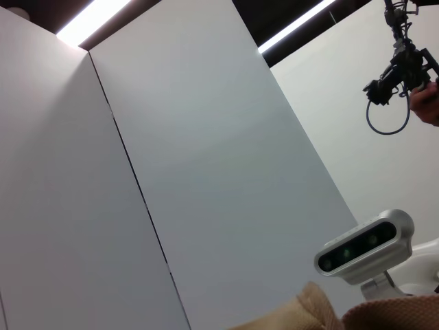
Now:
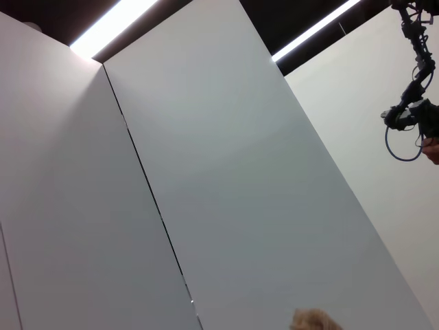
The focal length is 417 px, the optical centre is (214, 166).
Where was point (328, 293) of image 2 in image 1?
[311, 280]
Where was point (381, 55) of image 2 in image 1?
[369, 45]
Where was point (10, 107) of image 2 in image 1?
out of view
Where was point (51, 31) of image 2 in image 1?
[38, 19]
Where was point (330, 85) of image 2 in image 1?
[319, 75]
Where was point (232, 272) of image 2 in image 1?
[218, 260]
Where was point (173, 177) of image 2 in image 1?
[160, 166]
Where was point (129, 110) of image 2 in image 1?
[116, 99]
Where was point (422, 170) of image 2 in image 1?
[408, 159]
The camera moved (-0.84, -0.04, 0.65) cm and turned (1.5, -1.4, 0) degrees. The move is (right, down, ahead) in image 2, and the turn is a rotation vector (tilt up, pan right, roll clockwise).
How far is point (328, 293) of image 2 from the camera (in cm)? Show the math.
Same point in image 1: (311, 280)
Lens distortion: small
Without the rotation = (311, 280) rotated by (-1.5, 1.4, 0) degrees = (323, 293)
Disparity in x = 323 - 328 = -5 px, too small to triangulate
Depth by eye: about 83.1 cm
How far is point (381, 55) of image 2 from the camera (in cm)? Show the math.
Same point in image 1: (369, 45)
Lens distortion: small
Without the rotation = (369, 45) rotated by (-1.5, 1.4, 0) degrees = (380, 56)
Disparity in x = 380 - 381 = -1 px, too small to triangulate
Depth by eye: about 261.8 cm
